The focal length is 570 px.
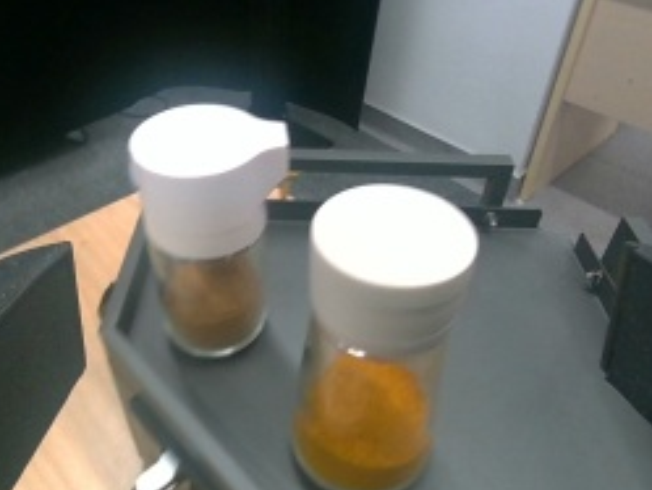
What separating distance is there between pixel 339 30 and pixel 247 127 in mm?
1774

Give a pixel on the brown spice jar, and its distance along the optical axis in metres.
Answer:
(208, 229), 0.254 metres

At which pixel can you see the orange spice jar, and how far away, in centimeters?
[378,357], 19.9 centimeters

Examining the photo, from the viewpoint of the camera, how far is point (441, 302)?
18.5cm

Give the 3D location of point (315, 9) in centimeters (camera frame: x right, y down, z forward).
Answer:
(-3.6, -78.0, 186.0)

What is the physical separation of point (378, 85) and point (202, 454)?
1933 mm

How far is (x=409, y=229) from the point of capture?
0.192m

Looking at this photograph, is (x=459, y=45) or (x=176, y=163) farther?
(x=459, y=45)

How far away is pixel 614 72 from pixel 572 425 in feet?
4.441

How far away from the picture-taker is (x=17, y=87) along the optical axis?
4.961 ft

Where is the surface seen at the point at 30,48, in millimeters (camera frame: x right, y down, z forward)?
(-807, -536, 1484)

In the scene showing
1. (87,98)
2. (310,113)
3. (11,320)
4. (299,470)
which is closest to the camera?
(11,320)

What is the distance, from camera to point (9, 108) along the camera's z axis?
5.008ft

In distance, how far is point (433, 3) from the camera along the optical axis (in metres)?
1.725

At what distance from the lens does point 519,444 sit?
0.287 m

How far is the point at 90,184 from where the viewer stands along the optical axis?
5.606 feet

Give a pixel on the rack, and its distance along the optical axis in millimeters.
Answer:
(551, 410), 304 millimeters

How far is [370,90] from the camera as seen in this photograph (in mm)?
2095

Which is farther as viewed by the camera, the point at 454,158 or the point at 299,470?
the point at 454,158

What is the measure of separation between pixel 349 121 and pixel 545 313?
182.2 cm
